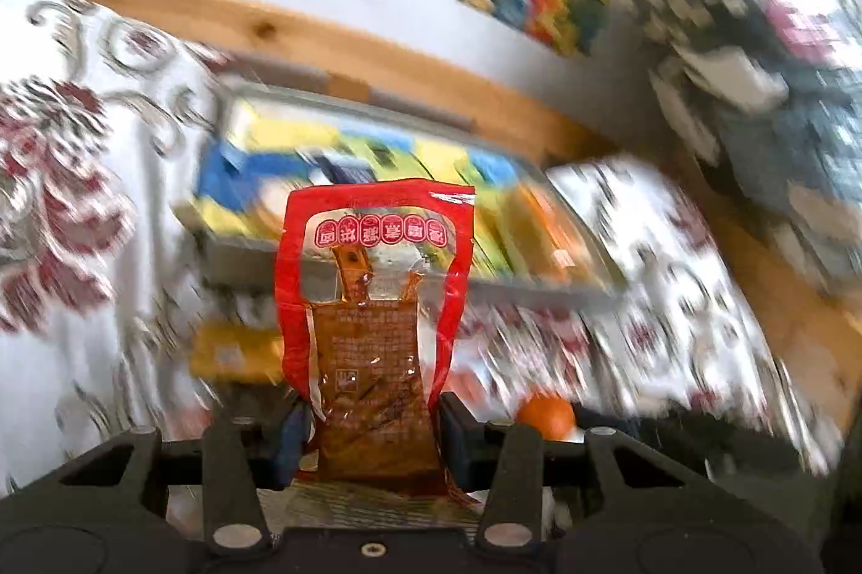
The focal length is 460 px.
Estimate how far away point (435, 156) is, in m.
0.50
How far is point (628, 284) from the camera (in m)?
0.38
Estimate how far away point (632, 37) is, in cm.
57.3
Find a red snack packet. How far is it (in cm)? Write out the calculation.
Location: (384, 236)
Edges: (347, 480), (383, 182)
Size in pixels = sqrt((383 - 347)**2 + (480 - 182)**2) = 300 px
Physical size ~ 8.8 cm
Depth = focal length * physical size / size in pixels = 460 * 8.8 / 300 = 13.5 cm
